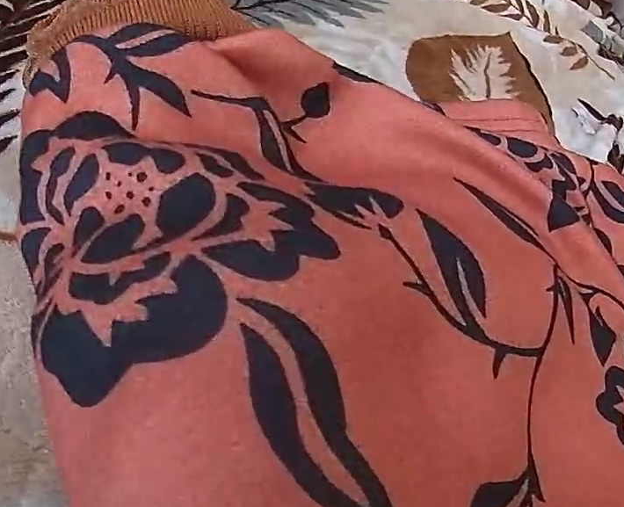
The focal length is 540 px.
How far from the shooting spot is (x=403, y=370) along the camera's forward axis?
0.290 ft

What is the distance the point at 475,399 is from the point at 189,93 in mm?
92

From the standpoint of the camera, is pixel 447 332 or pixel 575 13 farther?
pixel 575 13

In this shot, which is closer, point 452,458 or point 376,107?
point 452,458

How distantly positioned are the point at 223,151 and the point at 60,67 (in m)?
0.050

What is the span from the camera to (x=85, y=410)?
0.250ft

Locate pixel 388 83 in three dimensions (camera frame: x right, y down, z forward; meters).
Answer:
(0.040, -0.092, 0.275)

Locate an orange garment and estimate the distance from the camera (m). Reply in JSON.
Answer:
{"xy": [308, 364], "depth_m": 0.079}

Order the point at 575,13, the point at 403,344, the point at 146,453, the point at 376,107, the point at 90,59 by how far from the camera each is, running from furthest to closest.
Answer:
the point at 575,13 → the point at 376,107 → the point at 90,59 → the point at 403,344 → the point at 146,453

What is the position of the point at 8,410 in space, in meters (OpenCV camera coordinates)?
(-0.072, 0.033, 0.110)

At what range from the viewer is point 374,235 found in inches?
4.07

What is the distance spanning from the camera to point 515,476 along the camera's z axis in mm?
94

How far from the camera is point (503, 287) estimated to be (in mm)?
119

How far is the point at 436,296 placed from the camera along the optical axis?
0.342 ft

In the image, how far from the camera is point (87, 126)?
10.8 centimetres

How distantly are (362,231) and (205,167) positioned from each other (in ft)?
0.104

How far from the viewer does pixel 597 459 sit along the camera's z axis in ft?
0.365

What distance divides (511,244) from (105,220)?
0.098 metres
